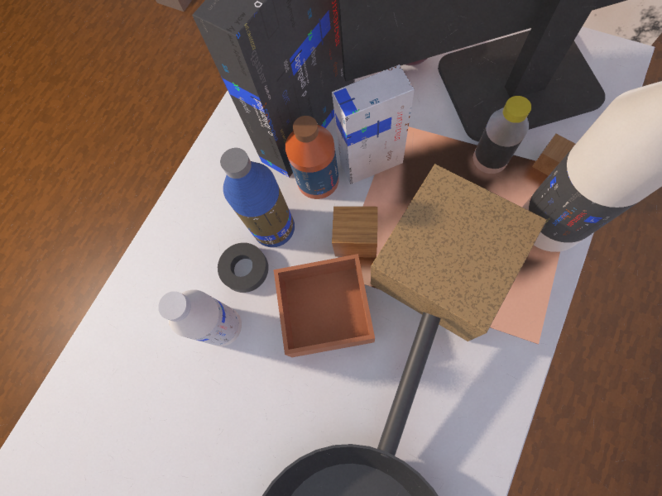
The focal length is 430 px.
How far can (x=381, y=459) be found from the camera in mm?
504

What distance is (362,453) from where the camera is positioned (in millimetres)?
506

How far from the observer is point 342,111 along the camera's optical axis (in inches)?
19.27

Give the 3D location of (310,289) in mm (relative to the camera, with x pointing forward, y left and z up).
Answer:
(600, 28, -59)

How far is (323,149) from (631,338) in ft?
4.479

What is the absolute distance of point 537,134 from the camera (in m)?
0.652

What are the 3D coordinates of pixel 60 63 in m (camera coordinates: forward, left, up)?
(1.947, 1.229, 0.841)

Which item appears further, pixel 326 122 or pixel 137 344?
pixel 326 122

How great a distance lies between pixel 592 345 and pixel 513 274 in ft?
3.758

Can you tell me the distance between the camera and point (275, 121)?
0.538 m

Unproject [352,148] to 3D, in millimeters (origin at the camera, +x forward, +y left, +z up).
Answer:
(554, -27, 129)

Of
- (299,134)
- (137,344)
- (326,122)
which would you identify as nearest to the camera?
(299,134)

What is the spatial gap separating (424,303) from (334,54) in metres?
0.353

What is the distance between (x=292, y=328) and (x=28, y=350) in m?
1.435

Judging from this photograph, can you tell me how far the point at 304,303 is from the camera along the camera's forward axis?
23.42 inches

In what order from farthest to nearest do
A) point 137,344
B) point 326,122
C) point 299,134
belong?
1. point 326,122
2. point 137,344
3. point 299,134

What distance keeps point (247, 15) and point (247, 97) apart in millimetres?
107

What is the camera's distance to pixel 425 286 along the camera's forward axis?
0.494m

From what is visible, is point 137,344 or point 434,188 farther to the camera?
point 137,344

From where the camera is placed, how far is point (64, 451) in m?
0.565

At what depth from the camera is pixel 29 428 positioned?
578 millimetres

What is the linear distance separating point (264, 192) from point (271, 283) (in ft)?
0.552
